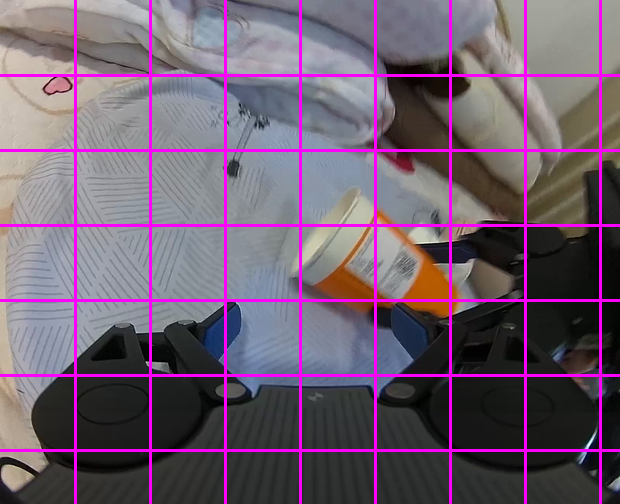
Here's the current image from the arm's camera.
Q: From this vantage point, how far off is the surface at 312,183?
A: About 31.2 cm.
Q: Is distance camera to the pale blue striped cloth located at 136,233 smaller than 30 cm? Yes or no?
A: yes
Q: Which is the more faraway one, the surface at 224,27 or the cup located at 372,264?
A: the surface at 224,27
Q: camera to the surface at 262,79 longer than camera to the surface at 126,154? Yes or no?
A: yes
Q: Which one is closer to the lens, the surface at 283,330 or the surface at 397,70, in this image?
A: It looks like the surface at 283,330 is nearer.
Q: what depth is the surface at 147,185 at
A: 19.7 cm from the camera.
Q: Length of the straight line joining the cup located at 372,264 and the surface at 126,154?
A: Just about 20.9 cm.
